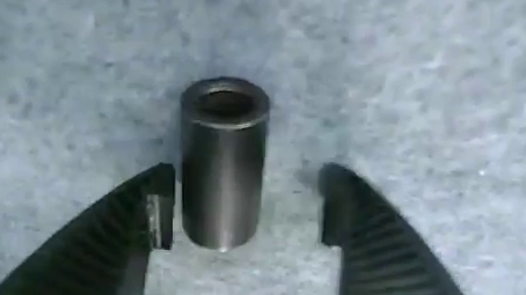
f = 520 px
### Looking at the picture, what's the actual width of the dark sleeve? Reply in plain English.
Maybe 1.7 cm.

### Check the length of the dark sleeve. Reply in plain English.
I'd guess 3.9 cm.

